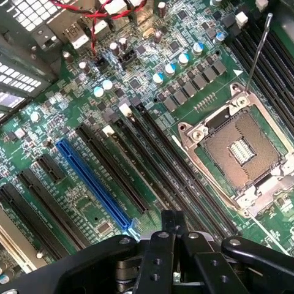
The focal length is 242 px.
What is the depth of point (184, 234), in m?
0.118
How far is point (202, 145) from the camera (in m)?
0.202
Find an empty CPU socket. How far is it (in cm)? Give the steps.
Position in the image: (244, 153)
Endpoints: (222, 124), (262, 178)
Size in the image = √((262 − 222)² + (178 − 124)²) = 67 px
Real size ≈ 5.8 cm
Depth = focal length × real size ÷ size in the image = 242 × 5.8 ÷ 67 = 20.9 cm
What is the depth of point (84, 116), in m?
0.204
